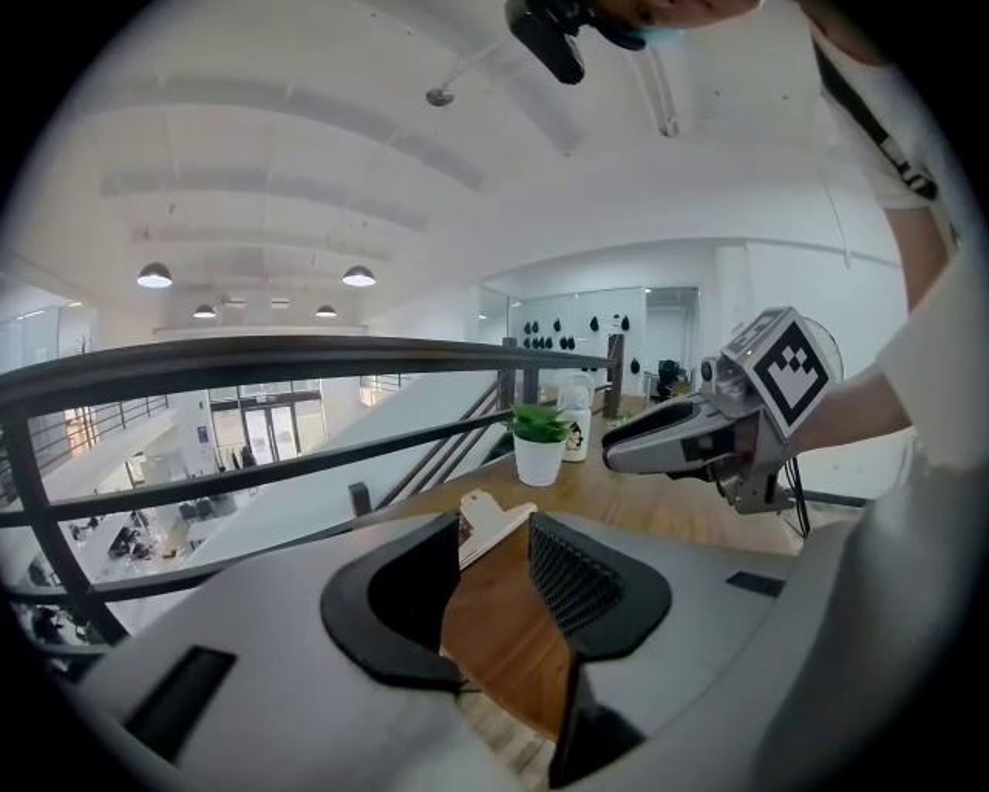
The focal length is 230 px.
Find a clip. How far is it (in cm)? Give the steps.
Pixel: (490, 518)
Edges: (465, 494), (501, 541)
Apparent size = √((501 - 465)² + (541 - 494)²) = 59 px
Physical size ≈ 8.4 cm
Depth = focal length × physical size / apparent size = 230 × 8.4 / 59 = 32.7 cm
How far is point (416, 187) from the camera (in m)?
2.756
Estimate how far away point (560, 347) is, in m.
4.545
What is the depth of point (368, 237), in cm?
370.6
